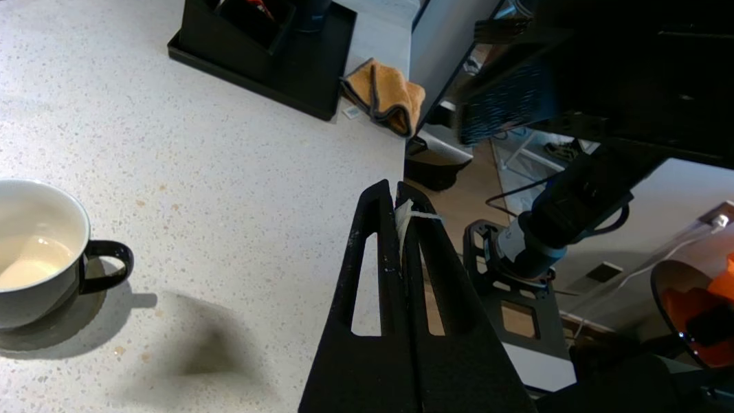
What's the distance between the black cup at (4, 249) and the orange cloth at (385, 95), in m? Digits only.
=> 0.527
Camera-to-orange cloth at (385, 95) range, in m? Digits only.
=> 0.698
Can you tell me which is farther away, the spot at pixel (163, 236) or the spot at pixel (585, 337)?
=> spot at pixel (585, 337)
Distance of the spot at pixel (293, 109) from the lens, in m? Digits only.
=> 0.641
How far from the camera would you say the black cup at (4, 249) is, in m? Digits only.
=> 0.304
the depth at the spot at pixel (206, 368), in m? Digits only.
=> 0.371
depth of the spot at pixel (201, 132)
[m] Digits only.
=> 0.532
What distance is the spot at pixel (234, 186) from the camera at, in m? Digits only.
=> 0.505
